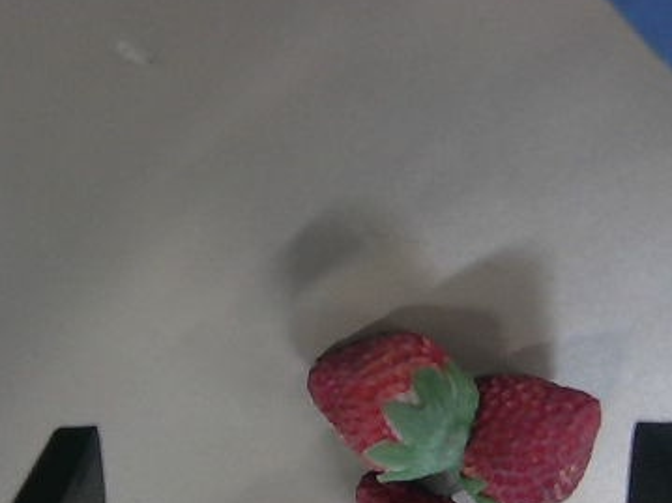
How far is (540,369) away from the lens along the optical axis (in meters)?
0.214

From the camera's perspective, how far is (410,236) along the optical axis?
7.48 inches

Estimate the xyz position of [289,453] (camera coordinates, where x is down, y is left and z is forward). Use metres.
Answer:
(0.053, 0.012, 0.230)

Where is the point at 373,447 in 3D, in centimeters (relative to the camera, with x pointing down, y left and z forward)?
(4.1, -0.8, 18.4)

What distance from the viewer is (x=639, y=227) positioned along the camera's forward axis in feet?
0.623

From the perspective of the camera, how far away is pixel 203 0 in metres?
0.159

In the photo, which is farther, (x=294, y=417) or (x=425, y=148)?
(x=294, y=417)

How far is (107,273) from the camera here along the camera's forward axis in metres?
0.194

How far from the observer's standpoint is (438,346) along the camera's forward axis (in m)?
0.208

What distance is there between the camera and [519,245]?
192mm

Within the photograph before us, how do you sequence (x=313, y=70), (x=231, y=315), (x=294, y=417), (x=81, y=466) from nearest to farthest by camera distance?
(x=81, y=466) → (x=313, y=70) → (x=231, y=315) → (x=294, y=417)

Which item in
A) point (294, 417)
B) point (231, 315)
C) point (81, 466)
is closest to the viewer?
point (81, 466)

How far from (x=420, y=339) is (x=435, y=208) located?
30 millimetres

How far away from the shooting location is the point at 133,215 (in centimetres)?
18.5

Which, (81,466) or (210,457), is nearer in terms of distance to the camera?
(81,466)

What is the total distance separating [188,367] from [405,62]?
0.302ft

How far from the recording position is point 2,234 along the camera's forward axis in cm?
18.7

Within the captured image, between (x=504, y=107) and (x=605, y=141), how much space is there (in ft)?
0.073

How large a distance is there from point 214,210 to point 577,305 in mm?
85

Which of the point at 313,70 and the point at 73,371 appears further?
the point at 73,371

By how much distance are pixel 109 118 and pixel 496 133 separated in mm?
77

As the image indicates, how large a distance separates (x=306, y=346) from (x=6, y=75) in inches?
3.55

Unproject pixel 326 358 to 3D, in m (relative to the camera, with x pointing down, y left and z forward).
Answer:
(0.025, 0.002, 0.203)
